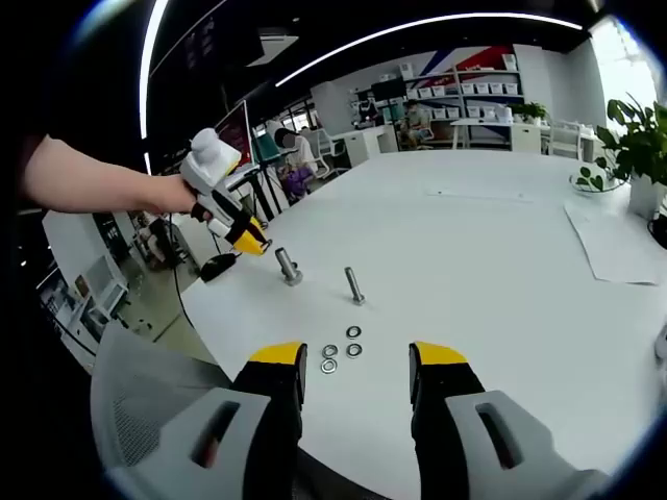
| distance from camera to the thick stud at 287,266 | 0.36 metres |
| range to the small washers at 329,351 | 0.25 metres |
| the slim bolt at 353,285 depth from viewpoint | 0.29 metres |
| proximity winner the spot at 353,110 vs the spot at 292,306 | the spot at 292,306 |
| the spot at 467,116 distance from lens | 3.71 metres |
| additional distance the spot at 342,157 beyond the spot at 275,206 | 1.65 metres |
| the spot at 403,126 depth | 3.60 metres |
